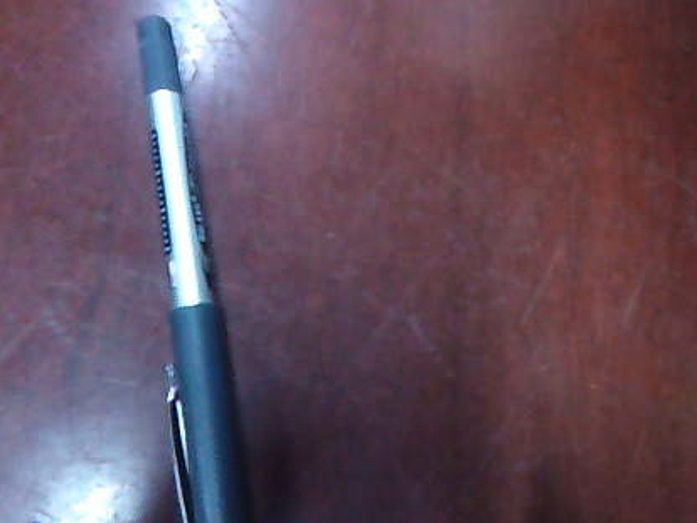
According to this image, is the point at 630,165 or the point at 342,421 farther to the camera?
the point at 630,165

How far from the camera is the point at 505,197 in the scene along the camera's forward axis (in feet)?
0.694

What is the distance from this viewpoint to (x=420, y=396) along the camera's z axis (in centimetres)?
19.2

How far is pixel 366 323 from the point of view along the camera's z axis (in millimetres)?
196

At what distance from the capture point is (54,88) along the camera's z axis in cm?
20.5

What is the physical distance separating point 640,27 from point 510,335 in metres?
0.112

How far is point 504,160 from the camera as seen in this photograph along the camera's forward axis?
8.46 inches

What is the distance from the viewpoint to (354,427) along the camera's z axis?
18.8 centimetres

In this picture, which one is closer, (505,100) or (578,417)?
(578,417)

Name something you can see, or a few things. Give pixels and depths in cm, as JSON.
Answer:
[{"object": "marker pen", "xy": [191, 306], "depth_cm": 18.4}]

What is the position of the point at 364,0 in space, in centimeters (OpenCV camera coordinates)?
(0.5, -7.7, 22.5)

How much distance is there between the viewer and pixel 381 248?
0.664ft

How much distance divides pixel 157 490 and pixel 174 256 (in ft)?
0.178

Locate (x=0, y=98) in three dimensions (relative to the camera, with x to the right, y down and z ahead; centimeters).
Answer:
(-8.7, -4.1, 20.2)

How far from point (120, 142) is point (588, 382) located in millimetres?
137

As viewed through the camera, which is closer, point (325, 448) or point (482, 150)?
point (325, 448)

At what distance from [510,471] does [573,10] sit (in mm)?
142

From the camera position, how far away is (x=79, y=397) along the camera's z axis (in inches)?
7.19
